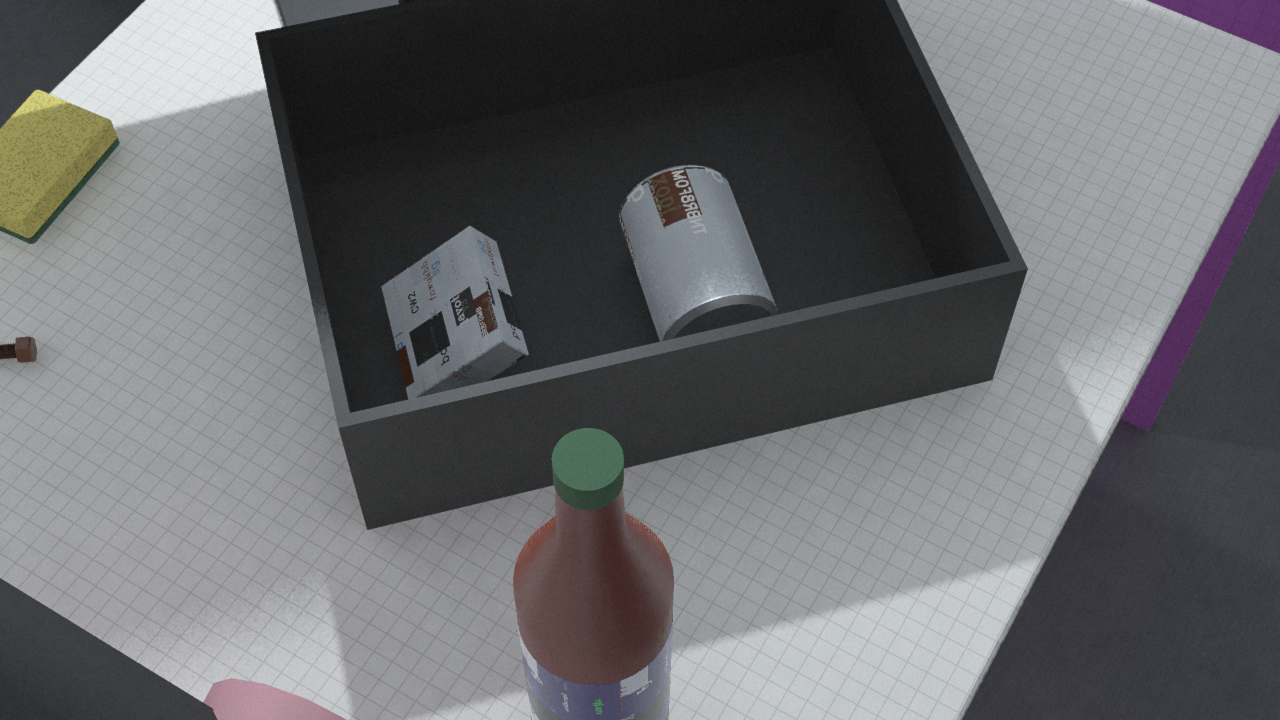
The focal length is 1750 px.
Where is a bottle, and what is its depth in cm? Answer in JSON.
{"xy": [594, 596], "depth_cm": 78.6}
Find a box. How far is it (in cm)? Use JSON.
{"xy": [454, 316], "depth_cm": 106.9}
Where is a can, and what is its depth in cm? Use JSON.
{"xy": [693, 253], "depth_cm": 105.9}
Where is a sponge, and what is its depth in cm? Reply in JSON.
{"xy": [48, 161], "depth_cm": 116.9}
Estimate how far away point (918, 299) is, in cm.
100.0
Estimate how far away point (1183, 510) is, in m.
1.936
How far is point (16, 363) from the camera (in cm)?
111.2
